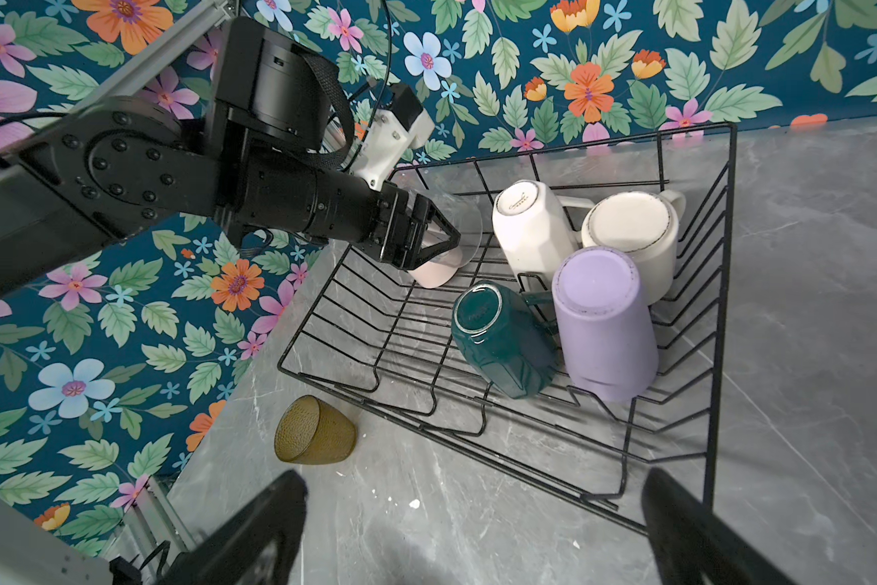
Q: From the tips of the fingers, how far is it to the lilac tumbler at [610, 349], in centimeters? Answer in JSON.
A: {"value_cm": 20}
Q: Going 7.5 centimetres along the direction the fingers point: short of the dark green mug at [503, 338] still? Answer in JSON.
A: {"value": true}
Q: Left of the end effector or right of it, where's the dark green mug at [503, 338]? Answer in JSON.
A: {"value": "right"}
